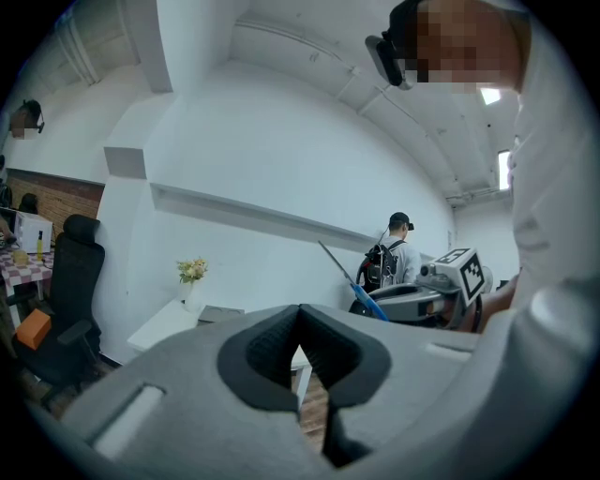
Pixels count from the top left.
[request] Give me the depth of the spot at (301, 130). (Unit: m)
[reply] 1.103
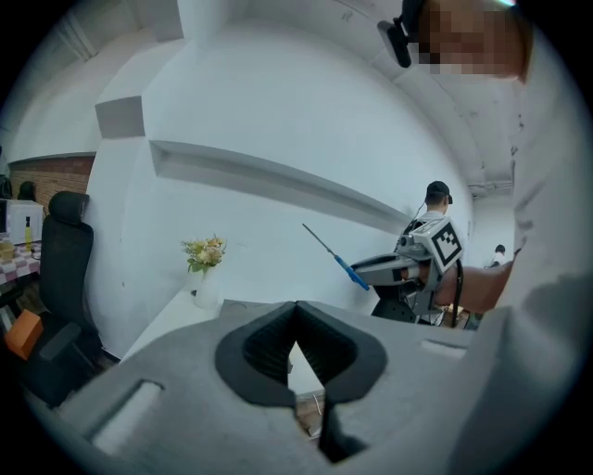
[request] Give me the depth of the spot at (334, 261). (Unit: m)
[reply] 0.996
